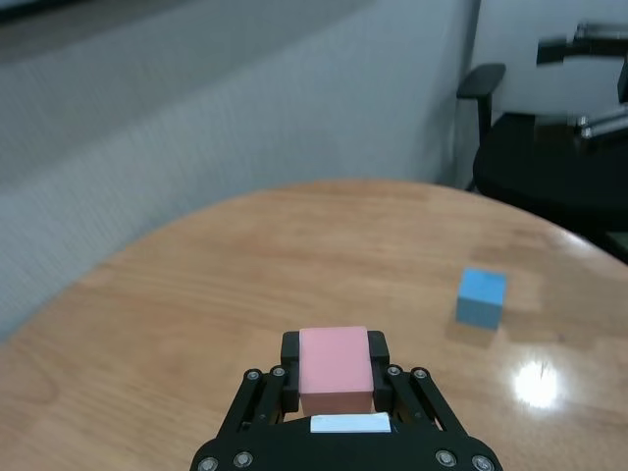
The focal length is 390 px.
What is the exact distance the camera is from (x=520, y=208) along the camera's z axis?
93.8cm

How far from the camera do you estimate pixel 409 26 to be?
33.98 inches

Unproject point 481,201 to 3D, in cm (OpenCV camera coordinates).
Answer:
(17.9, -3.9, 39.9)

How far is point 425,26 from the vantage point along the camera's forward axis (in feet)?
3.010

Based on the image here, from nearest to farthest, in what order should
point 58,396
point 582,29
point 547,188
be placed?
point 582,29 < point 58,396 < point 547,188

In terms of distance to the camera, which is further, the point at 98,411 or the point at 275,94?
the point at 275,94

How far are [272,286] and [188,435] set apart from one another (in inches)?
5.62

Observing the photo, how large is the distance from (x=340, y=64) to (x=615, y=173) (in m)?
0.710

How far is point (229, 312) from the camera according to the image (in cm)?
34.9

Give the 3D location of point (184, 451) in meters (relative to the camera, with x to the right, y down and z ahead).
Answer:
(-0.085, 0.145, 0.260)

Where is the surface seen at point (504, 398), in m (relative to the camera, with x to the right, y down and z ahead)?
(0.126, 0.103, 0.247)

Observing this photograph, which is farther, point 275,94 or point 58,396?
point 275,94

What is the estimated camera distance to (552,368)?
10.06 inches

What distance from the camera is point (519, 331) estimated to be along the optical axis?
0.281m

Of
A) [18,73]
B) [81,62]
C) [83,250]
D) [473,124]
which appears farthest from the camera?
[473,124]

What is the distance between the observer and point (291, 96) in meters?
0.625

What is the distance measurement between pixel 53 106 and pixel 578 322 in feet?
1.607

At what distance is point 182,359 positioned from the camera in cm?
31.9

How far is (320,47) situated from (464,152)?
88.1 centimetres

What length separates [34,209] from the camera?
0.380 meters

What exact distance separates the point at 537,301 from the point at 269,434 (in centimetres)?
26.9

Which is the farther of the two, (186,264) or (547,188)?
(547,188)

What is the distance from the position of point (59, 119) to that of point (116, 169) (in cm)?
7.5
